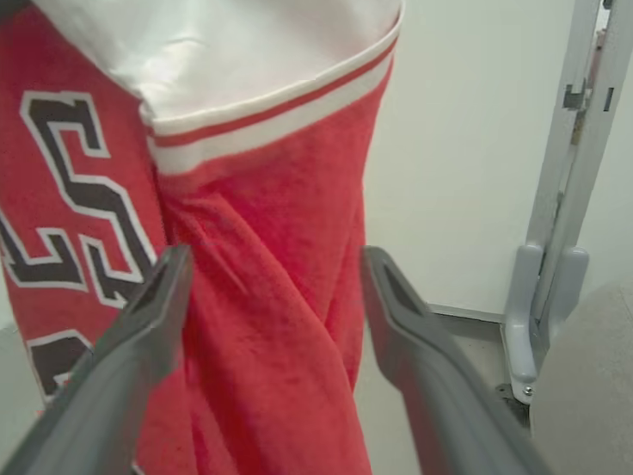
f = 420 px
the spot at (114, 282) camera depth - 4.9 in
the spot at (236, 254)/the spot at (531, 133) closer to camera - the spot at (236, 254)
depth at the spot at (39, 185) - 4.5 in
